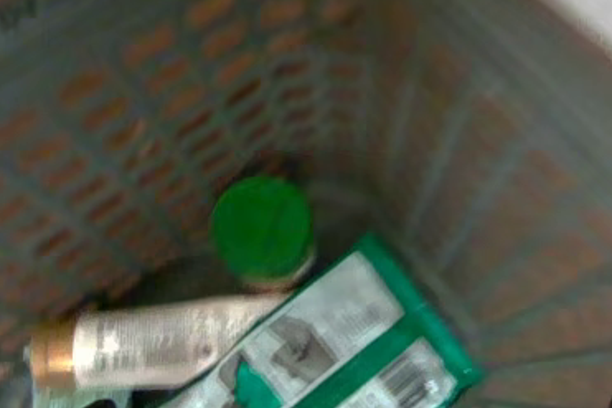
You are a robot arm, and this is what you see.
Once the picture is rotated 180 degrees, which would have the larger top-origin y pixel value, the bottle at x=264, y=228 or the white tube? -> the bottle
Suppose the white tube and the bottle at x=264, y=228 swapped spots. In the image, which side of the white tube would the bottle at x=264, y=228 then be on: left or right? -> left
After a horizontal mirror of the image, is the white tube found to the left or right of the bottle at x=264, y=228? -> right
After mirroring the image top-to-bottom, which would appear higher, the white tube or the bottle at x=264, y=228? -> the white tube
